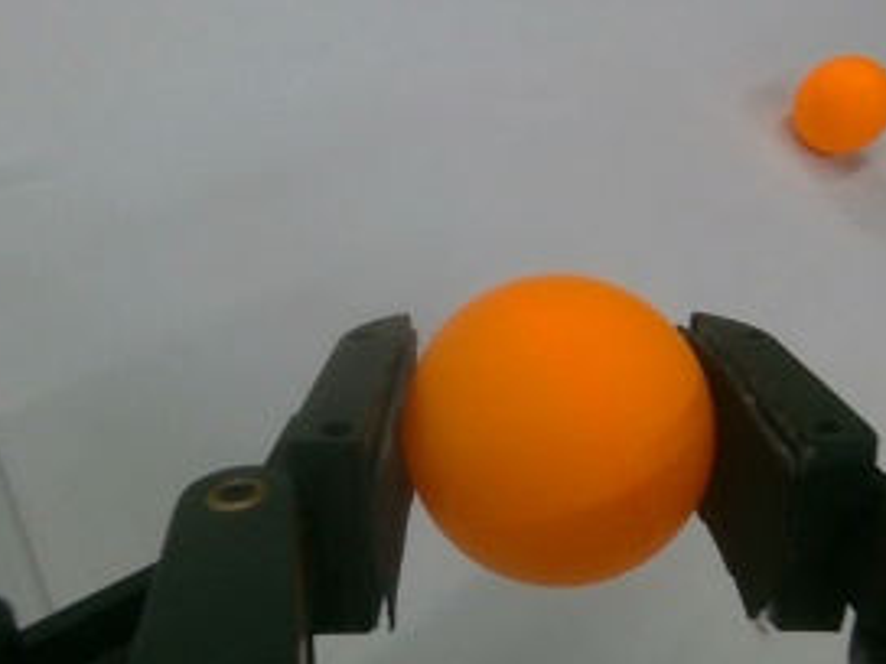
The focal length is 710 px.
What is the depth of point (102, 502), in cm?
17.5
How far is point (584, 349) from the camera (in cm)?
6.9
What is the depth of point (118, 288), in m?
0.21
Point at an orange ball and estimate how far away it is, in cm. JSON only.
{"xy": [845, 102], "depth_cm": 28.6}
